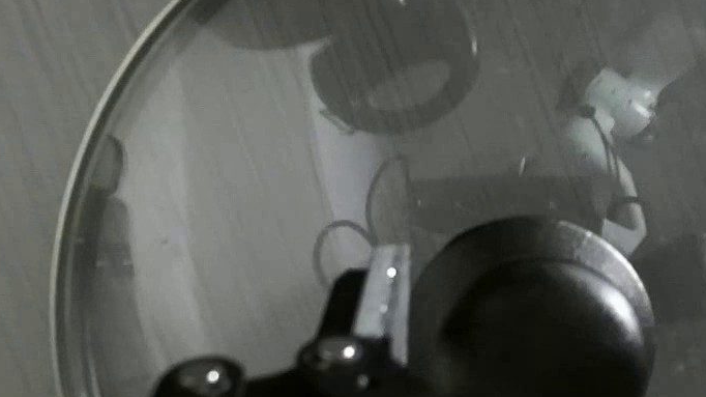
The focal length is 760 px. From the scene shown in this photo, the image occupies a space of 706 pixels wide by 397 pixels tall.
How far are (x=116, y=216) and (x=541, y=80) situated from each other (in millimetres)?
126

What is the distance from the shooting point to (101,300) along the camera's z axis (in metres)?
0.230

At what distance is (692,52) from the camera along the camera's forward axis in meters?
0.200

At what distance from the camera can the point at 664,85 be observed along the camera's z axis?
0.662 feet

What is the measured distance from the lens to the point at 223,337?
225mm

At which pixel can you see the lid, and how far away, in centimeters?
(520, 154), 21.0 centimeters

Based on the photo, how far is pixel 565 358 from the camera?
0.159 meters

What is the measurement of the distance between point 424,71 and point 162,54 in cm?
7.4

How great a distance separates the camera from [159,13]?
0.221 metres

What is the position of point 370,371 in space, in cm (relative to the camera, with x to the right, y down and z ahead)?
(0.3, 2.5, 11.2)

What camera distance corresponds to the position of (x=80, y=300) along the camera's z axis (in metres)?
0.230

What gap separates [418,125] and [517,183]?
32 mm

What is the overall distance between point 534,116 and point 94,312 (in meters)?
0.136

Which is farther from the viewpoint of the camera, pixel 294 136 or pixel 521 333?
pixel 294 136

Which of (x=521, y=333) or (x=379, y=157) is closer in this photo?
(x=521, y=333)

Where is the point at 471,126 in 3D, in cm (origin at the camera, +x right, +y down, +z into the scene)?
(3.3, -2.0, 21.1)

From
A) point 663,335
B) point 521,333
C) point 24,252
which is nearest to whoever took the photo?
point 521,333

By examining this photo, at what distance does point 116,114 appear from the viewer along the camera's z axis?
226 millimetres
